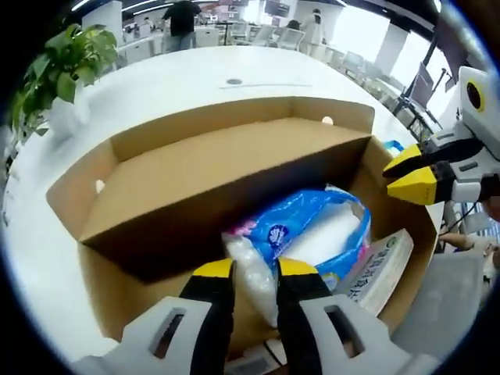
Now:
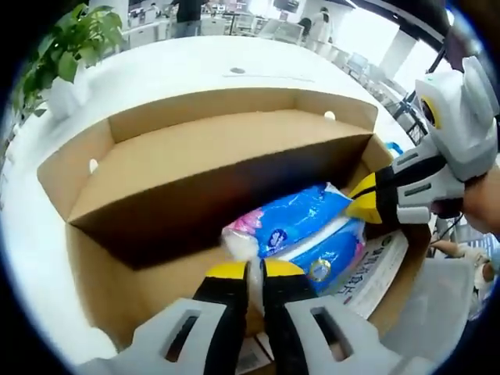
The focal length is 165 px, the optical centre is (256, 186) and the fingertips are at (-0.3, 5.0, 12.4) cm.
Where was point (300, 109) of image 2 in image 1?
[298, 117]
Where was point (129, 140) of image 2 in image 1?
[133, 158]
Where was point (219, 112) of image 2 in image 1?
[220, 126]
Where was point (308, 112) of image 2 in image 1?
[307, 119]
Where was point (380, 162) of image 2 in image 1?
[380, 163]
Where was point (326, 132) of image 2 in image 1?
[325, 139]
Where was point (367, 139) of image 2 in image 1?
[366, 142]
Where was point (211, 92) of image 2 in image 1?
[210, 107]
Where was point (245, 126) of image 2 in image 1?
[244, 139]
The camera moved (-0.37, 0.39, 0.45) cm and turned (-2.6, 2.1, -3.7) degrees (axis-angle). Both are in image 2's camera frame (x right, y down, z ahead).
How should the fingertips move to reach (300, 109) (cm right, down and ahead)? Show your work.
Match in image 1: (298, 117)
Lens distortion: small
Without the rotation = (298, 117) rotated by (2.6, -2.1, 3.7) degrees = (297, 111)
Shift in x = 297 - 300 = -3 px, too small to triangulate
Depth ≈ 25.5 cm
Right of the camera ≈ 7.6 cm
Down from the camera ≈ -13.1 cm
Offset = (right, down, depth) - fingertips = (7.6, -13.1, 25.5) - (-0.3, 5.0, 12.4) = (7.9, -18.1, 13.1) cm
Between the fingers? no
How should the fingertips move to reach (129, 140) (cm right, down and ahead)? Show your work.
Match in image 1: (133, 158)
Lens distortion: too large to triangulate
Depth ≈ 15.4 cm
Right of the camera ≈ -15.8 cm
Down from the camera ≈ -5.7 cm
Offset = (right, down, depth) - fingertips = (-15.8, -5.7, 15.4) - (-0.3, 5.0, 12.4) = (-15.5, -10.7, 3.0) cm
Between the fingers? no
